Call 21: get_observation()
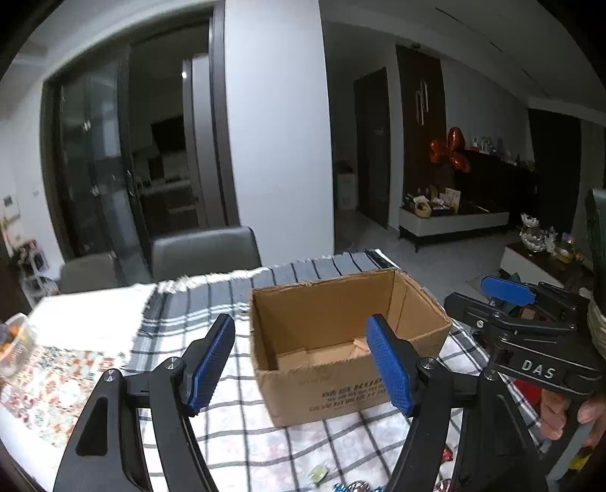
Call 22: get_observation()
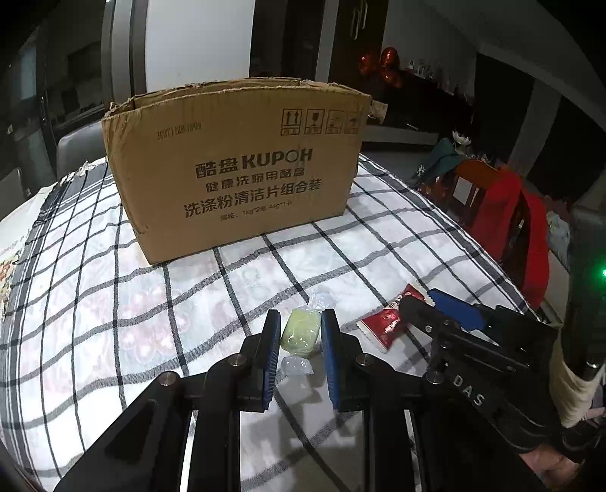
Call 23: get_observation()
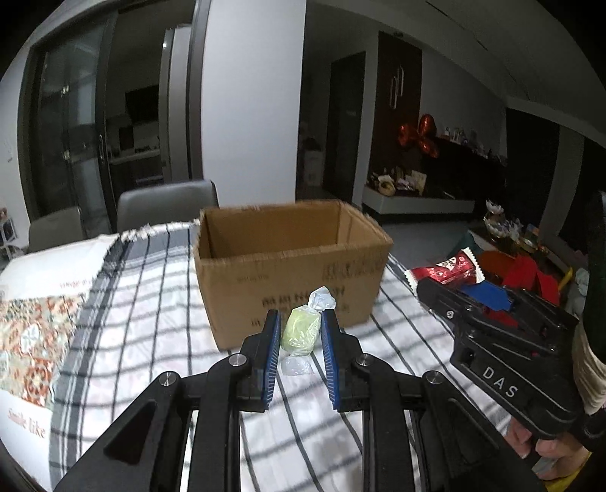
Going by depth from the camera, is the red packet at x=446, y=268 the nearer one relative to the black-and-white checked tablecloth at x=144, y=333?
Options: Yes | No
Yes
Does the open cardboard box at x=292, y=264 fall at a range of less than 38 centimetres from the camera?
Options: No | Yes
Yes
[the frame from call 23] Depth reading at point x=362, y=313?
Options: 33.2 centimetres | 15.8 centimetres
33.2 centimetres
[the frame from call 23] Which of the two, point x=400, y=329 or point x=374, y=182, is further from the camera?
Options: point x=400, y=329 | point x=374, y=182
point x=374, y=182
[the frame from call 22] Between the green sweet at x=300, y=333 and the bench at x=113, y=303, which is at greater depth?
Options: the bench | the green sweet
the bench
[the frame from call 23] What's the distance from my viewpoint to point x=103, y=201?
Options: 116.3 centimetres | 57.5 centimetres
116.3 centimetres
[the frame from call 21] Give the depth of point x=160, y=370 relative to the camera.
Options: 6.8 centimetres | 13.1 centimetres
6.8 centimetres
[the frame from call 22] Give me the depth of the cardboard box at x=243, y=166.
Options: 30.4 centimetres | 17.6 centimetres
17.6 centimetres
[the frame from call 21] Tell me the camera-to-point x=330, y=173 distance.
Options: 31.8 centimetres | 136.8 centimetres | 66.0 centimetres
136.8 centimetres
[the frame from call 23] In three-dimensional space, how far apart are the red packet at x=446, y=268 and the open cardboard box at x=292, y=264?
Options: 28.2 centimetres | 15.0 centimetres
15.0 centimetres
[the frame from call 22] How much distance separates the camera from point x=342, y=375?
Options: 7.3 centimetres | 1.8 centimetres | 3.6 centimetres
7.3 centimetres
